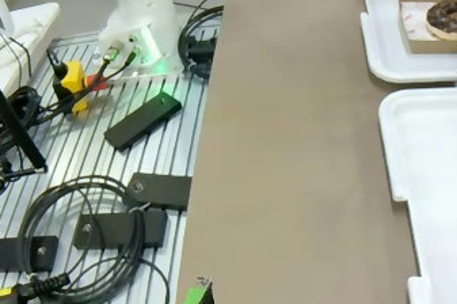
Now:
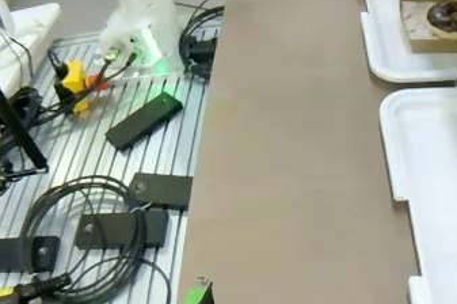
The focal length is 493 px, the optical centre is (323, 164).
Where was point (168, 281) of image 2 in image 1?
[167, 281]
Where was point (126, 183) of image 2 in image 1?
[125, 183]
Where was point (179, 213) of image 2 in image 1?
[178, 213]
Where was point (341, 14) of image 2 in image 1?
[340, 14]
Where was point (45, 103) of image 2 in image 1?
[44, 103]
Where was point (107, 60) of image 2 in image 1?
[106, 60]
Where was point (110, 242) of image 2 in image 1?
[109, 242]
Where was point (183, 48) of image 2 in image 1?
[182, 47]
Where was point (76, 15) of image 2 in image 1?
[75, 15]
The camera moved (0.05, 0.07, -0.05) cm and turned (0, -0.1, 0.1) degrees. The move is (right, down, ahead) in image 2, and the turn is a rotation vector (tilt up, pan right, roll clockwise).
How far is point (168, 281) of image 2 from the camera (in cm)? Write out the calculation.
Same point in image 1: (167, 281)
Lens distortion: too large to triangulate
Depth ≈ 66.7 cm
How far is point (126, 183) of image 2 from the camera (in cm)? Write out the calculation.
Same point in image 1: (125, 183)
Lens distortion: too large to triangulate
Depth ≈ 79.2 cm
